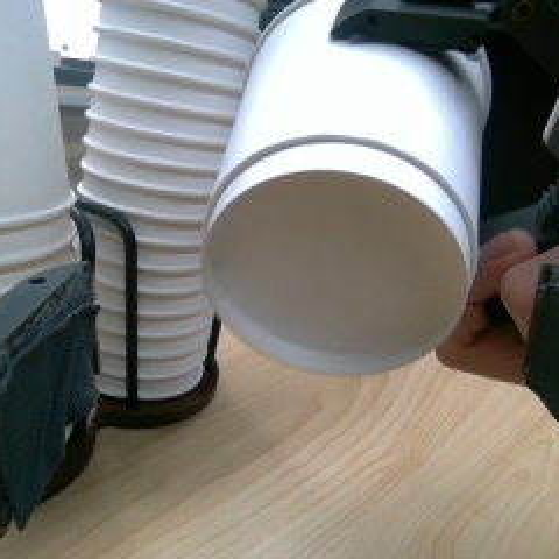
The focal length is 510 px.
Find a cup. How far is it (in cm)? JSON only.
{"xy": [338, 280], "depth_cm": 11.0}
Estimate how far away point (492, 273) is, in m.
0.15
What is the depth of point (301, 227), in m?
0.10
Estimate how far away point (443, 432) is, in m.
0.34
